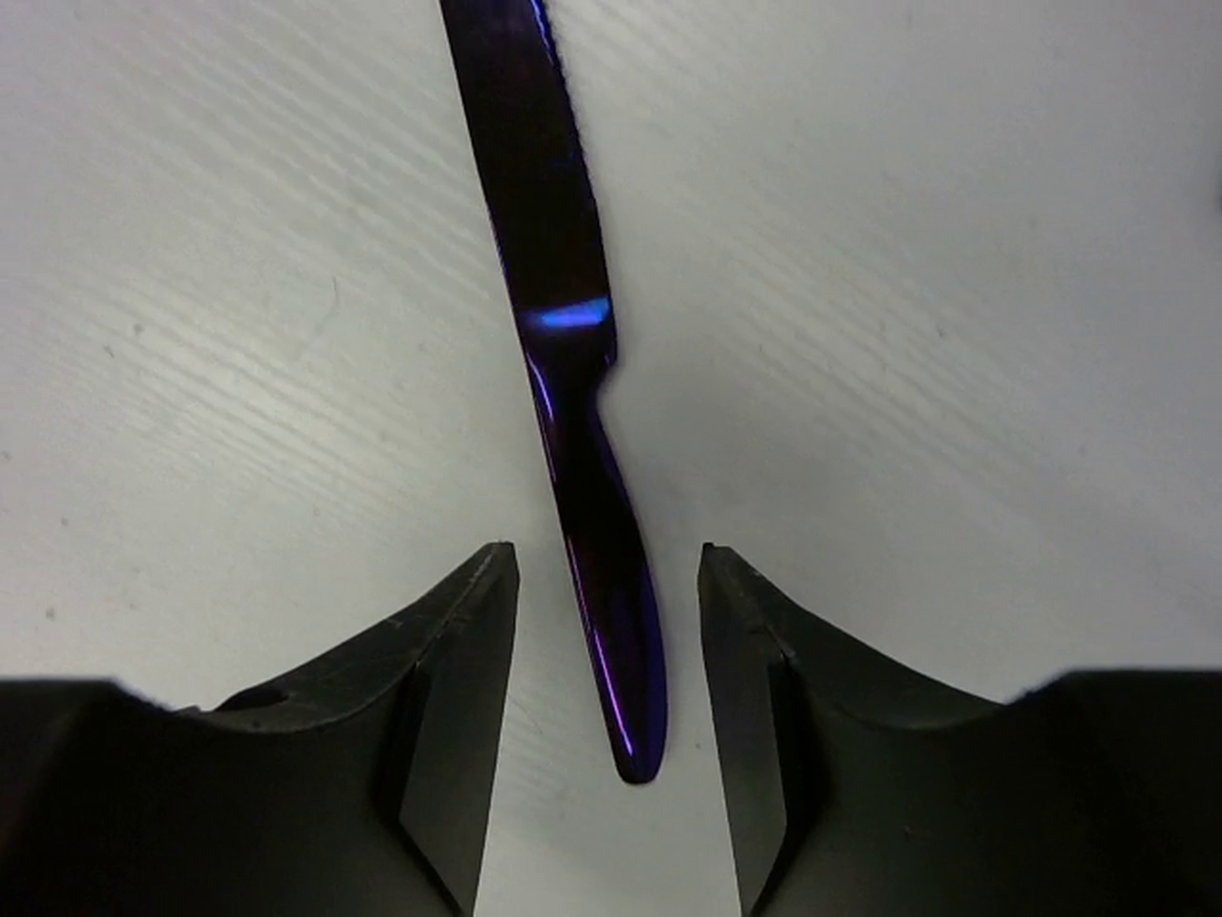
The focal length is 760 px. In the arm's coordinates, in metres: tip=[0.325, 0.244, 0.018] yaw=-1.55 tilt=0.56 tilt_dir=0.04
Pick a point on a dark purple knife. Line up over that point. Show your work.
Dark purple knife: pixel (506, 65)
Where the gripper would land: (606, 539)
Gap right in the picture ≈ -0.017 m
Gap up in the picture ≈ 0.090 m
Picture right, in the arm's axes = (cos(yaw), sin(yaw)) = (cos(-1.55), sin(-1.55)) = (0.021, -1.000)
Picture up, in the arm's axes = (-sin(yaw), cos(yaw)) = (1.000, 0.021)
Move = gap right · picture right + gap up · picture up = -0.017 · (0.021, -1.000) + 0.090 · (1.000, 0.021) = (0.090, 0.019) m
Goal = tip + move = (0.325, 0.244) + (0.090, 0.019) = (0.415, 0.263) m
Distance to move = √(0.090² + 0.019²) = 0.092 m
Lined up to begin with (within 0.02 m)? 0.092 ≥ 0.02, so no
